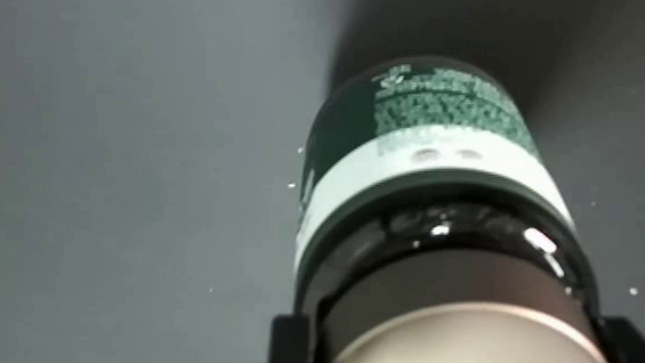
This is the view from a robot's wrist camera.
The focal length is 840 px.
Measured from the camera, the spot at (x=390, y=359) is 14.4 centimeters away.
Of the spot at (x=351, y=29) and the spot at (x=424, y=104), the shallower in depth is the spot at (x=424, y=104).
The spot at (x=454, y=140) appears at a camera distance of 18.8 centimeters.
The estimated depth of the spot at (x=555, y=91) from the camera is 26.1 centimeters.
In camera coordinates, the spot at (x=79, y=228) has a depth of 29.9 centimeters.
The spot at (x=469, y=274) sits 14.8 centimeters from the camera.
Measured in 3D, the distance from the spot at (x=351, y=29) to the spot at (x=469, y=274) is 12.9 centimeters.
